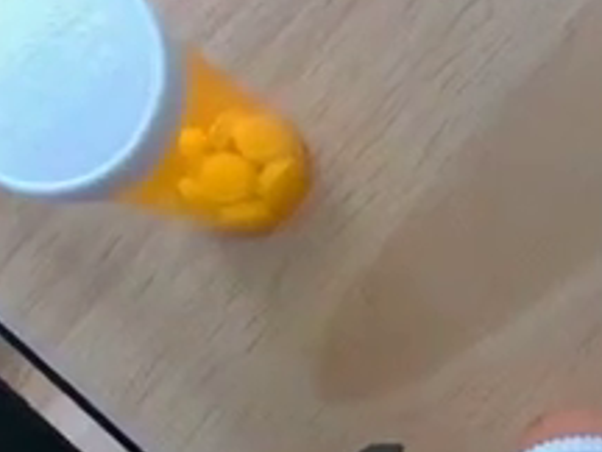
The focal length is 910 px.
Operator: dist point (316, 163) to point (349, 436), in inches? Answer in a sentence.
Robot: The distance separating point (316, 163) and point (349, 436) is roughly 1.9 inches.
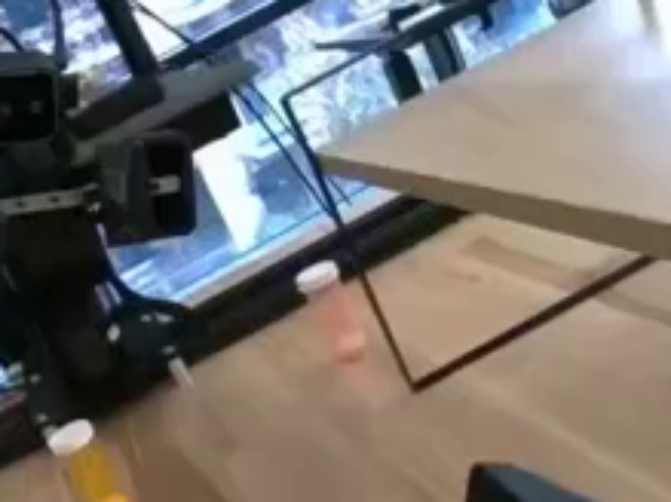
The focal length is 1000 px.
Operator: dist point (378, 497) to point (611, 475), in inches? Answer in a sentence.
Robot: The distance separating point (378, 497) and point (611, 475) is roughly 4.2 inches.
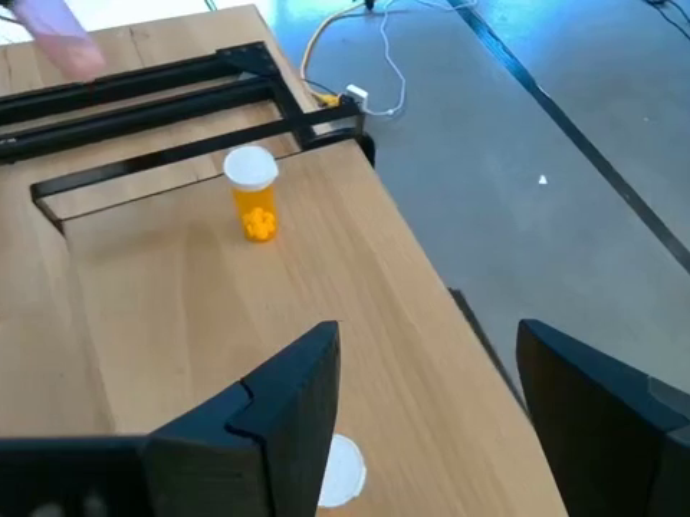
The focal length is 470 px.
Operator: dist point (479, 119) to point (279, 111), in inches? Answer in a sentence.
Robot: The distance separating point (479, 119) and point (279, 111) is roughly 56.4 inches.
